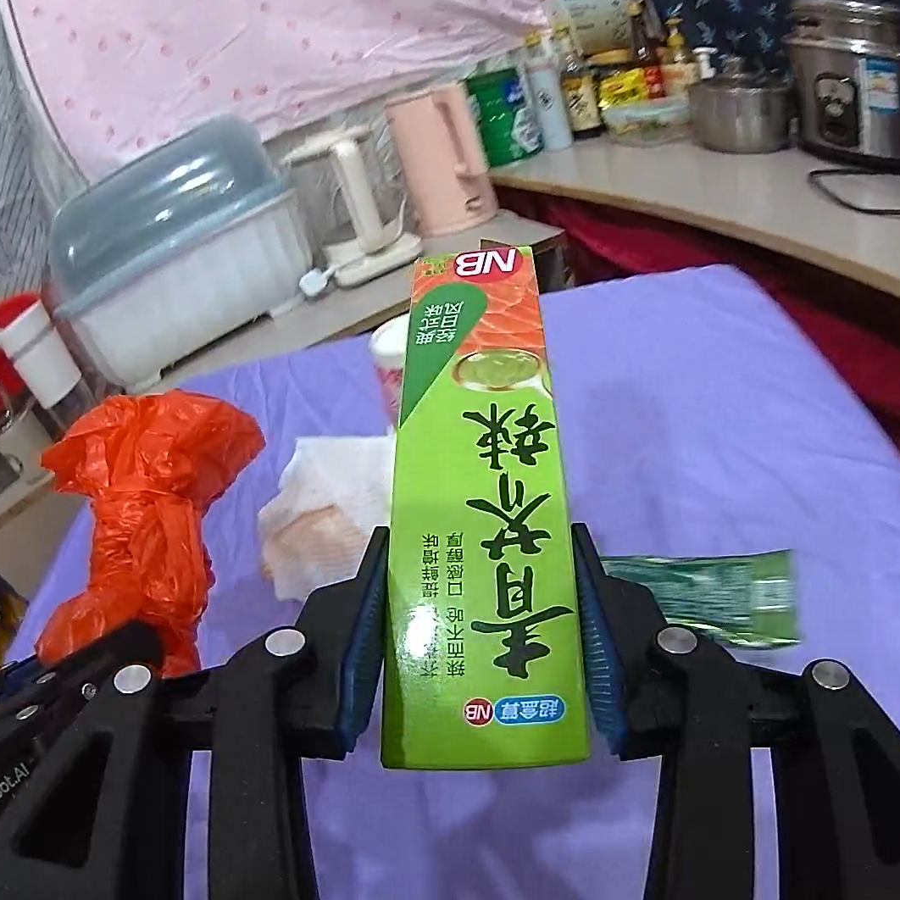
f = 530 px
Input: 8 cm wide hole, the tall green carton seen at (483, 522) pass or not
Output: yes
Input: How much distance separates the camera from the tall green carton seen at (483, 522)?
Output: 11.0 cm
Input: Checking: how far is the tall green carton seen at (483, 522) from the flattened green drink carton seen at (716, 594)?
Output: 12.0 cm
